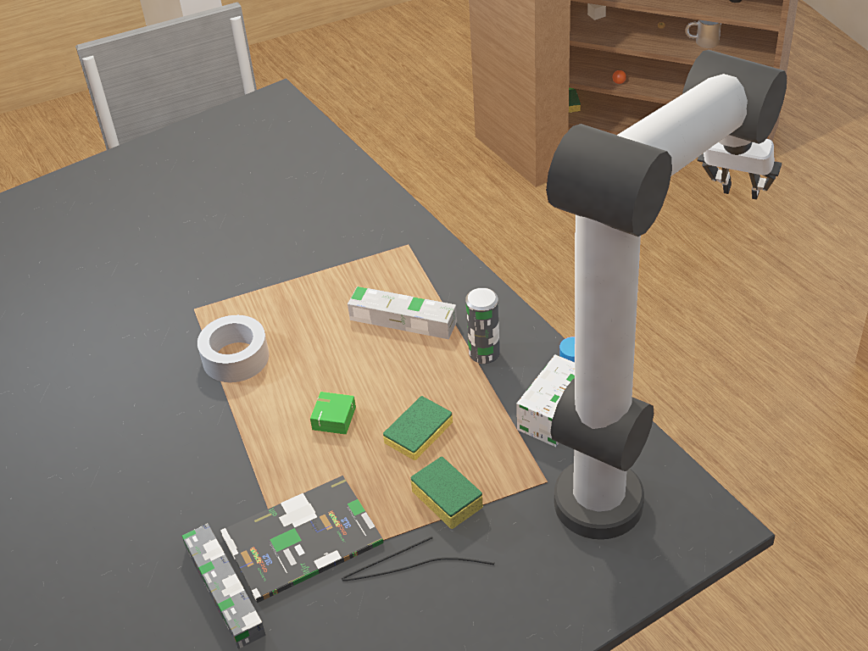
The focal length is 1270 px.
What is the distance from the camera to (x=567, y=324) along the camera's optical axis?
351.6 cm

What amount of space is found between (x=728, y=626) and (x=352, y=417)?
1191 mm

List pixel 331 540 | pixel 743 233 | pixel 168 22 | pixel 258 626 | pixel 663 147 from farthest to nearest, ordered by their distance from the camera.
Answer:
pixel 743 233 > pixel 168 22 > pixel 331 540 > pixel 258 626 > pixel 663 147

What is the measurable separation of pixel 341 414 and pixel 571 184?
0.742 metres

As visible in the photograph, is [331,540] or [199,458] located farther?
[199,458]

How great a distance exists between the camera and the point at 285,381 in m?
2.152

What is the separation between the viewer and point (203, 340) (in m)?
2.166

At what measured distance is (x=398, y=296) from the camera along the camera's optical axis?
7.298 feet

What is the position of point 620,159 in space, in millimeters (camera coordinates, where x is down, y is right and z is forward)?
(-187, 210, 1426)

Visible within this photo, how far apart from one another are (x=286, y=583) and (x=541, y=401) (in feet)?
1.595

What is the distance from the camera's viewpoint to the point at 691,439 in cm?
319.6

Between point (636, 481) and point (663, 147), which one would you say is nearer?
point (663, 147)

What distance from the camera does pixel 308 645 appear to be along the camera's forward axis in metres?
1.786

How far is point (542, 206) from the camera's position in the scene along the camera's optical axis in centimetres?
388.6

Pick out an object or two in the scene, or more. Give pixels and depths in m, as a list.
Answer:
- sponge [418,427]: 2.026 m

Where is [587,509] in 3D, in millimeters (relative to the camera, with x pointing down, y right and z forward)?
(274, 228, 1881)

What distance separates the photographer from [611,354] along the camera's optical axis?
1638 mm

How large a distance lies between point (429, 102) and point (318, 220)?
1958mm
